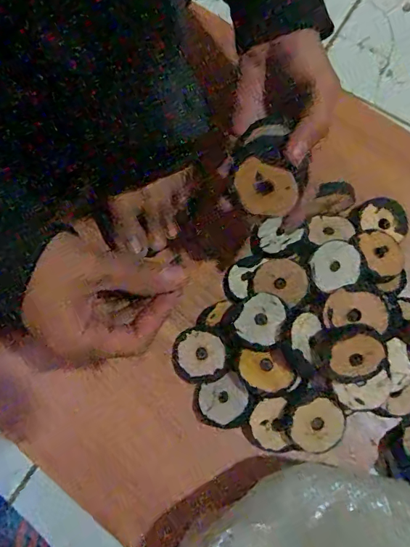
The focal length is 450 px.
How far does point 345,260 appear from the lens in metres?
0.390

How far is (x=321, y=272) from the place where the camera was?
0.399 metres

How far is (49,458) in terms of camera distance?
406mm

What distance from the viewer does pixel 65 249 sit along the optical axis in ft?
1.320

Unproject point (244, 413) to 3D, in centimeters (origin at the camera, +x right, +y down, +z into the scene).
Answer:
(3.4, 12.1, 39.0)

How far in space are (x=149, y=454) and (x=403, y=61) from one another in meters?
0.494

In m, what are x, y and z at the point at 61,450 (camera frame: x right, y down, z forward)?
(-0.130, 0.160, 0.409)

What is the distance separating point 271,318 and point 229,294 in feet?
0.192

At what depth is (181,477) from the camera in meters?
0.401

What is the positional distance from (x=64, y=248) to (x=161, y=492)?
0.233 meters

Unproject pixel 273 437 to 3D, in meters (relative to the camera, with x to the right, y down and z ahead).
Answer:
(0.059, 0.141, 0.390)

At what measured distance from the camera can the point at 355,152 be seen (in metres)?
0.474

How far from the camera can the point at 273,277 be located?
1.354ft

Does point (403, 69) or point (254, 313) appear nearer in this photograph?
point (254, 313)

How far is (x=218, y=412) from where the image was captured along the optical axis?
39.3 cm

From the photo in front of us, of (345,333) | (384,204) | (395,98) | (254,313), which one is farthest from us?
(395,98)

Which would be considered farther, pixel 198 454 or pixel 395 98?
pixel 395 98

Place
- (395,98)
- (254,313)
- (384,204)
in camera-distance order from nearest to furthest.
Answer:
(254,313) < (384,204) < (395,98)

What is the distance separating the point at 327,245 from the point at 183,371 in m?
0.174

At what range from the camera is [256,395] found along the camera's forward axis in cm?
38.7

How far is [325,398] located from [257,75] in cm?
26.2

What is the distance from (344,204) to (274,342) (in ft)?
0.485

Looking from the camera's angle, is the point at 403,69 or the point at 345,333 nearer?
the point at 345,333
